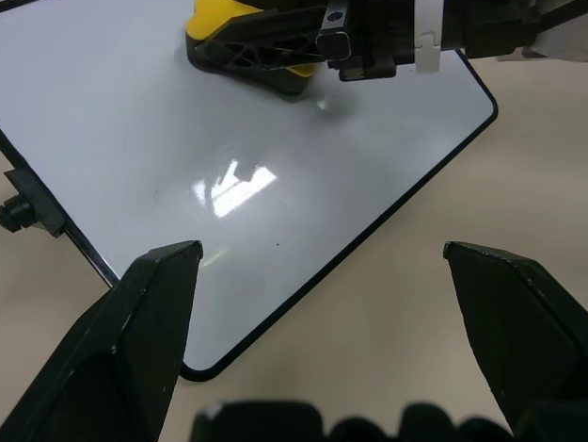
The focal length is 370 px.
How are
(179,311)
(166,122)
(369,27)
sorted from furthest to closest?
(166,122) > (369,27) > (179,311)

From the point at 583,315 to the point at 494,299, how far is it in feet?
0.059

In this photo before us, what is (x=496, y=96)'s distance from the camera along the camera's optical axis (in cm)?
29.3

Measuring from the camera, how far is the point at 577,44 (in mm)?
138

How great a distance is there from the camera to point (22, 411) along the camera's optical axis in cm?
5.2

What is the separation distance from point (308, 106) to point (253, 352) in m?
0.142

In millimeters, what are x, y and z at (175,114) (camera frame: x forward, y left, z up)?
(191, 61, 55)

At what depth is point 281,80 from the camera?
0.686ft

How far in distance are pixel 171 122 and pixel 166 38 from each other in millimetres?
50

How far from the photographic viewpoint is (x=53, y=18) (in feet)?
0.590

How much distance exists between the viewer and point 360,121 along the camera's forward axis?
0.773ft

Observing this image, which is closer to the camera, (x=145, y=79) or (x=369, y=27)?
(x=369, y=27)

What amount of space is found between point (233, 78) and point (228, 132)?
0.109ft

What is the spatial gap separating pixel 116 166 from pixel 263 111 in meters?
0.084

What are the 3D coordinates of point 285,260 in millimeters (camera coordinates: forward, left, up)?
(196, 4, -21)

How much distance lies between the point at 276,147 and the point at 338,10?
83 millimetres

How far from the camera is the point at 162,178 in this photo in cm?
18.2

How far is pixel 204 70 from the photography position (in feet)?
0.663

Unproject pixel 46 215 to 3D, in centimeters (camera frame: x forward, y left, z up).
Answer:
(15.9, 10.7, 0.2)

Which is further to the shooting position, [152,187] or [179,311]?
[152,187]

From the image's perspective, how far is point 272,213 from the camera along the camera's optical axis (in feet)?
0.656

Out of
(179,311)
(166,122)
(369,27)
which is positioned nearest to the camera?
(179,311)
